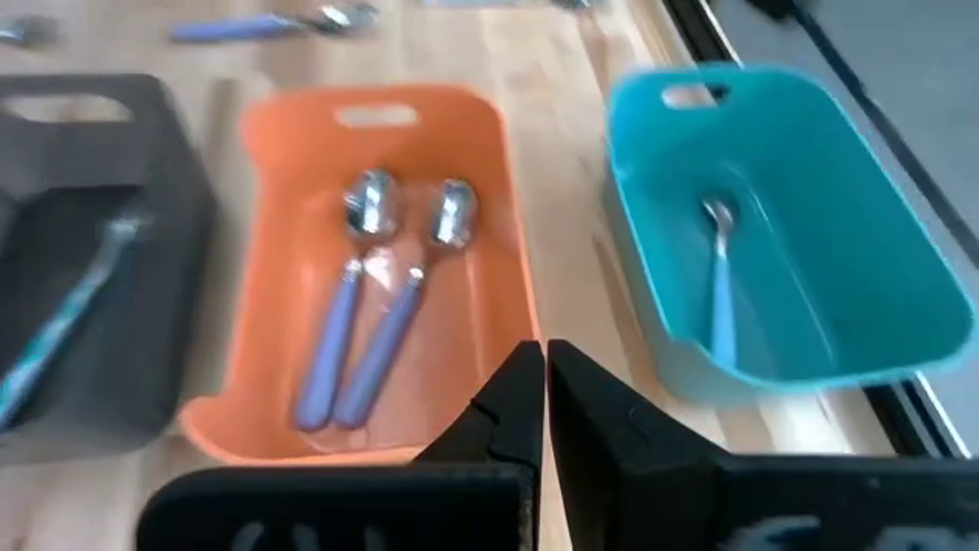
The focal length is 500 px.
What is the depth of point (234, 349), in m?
0.232
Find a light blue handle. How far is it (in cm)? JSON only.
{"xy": [358, 398], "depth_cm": 26.6}
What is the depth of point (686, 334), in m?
0.306
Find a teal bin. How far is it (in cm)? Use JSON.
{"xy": [854, 308], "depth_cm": 29.3}
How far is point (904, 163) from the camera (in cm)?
160.8
